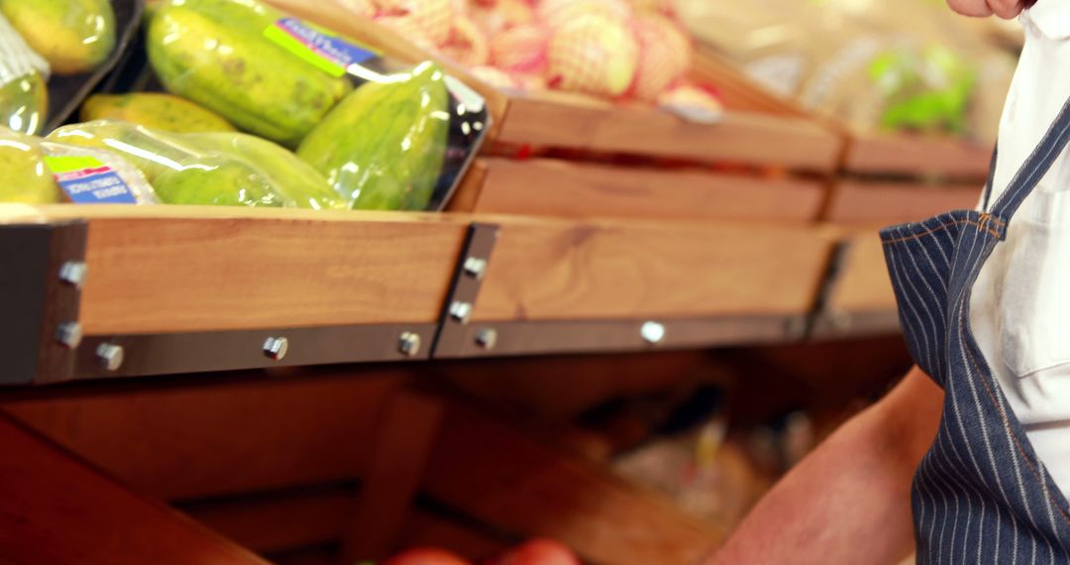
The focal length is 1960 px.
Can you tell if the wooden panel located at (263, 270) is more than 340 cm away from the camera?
No
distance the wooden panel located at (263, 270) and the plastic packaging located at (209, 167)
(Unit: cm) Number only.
11
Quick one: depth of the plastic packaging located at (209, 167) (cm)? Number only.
176
